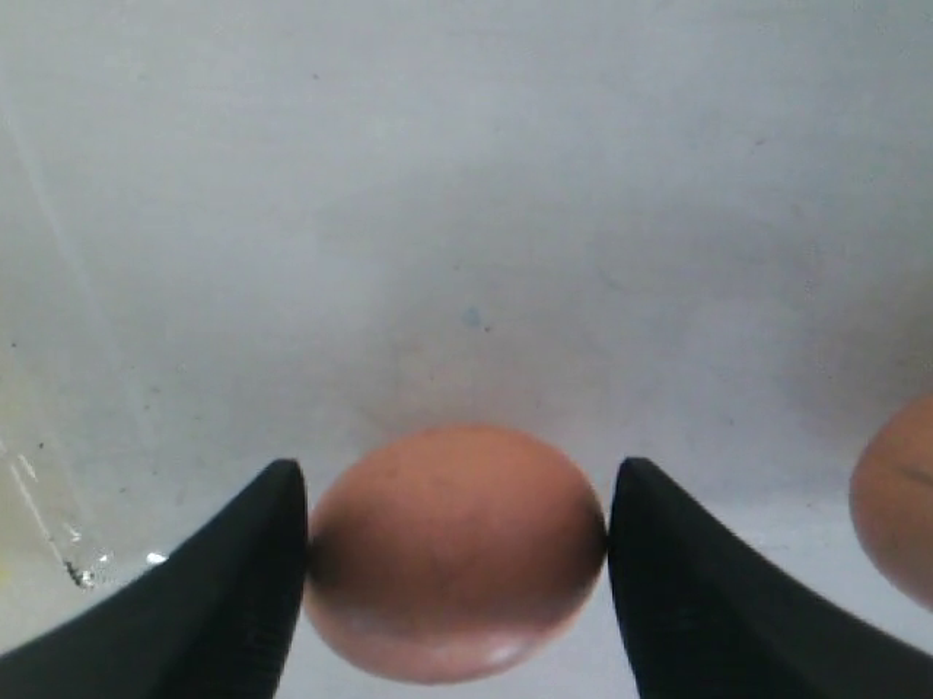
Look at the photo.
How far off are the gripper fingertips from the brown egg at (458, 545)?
1.1 cm
